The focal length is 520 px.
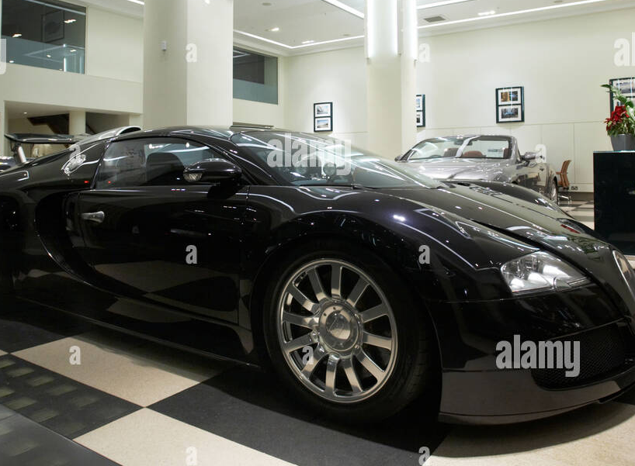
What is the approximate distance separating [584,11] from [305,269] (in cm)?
1335

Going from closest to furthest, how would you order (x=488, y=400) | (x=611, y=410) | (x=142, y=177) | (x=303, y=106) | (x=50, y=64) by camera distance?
(x=488, y=400) → (x=611, y=410) → (x=142, y=177) → (x=50, y=64) → (x=303, y=106)

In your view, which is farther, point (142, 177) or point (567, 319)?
point (142, 177)

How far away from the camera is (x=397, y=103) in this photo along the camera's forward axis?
10084 mm

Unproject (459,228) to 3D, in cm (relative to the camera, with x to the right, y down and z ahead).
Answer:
(40, -2, 147)

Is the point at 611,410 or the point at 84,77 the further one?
the point at 84,77

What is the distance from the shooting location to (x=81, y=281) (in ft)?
7.06

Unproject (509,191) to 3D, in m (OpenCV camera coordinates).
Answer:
(0.99, -0.22, 2.70)

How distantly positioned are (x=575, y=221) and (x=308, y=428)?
4.58ft

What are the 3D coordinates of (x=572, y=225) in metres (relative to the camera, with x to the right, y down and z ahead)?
(0.97, -0.03, 2.00)

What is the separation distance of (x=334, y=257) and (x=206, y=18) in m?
5.07

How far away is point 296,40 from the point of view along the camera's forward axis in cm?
1515

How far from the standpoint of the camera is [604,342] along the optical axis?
4.80 feet

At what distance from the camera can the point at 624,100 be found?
376cm

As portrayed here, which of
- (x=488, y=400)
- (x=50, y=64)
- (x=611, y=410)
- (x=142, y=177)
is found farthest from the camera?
(x=50, y=64)

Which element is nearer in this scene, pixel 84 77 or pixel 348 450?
pixel 348 450

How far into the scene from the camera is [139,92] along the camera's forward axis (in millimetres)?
12336

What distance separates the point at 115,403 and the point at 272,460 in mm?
622

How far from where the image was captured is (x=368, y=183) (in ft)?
6.00

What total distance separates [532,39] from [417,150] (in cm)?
836

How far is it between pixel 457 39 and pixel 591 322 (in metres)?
14.0

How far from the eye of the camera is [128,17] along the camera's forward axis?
12503 mm

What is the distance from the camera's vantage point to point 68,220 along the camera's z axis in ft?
7.30
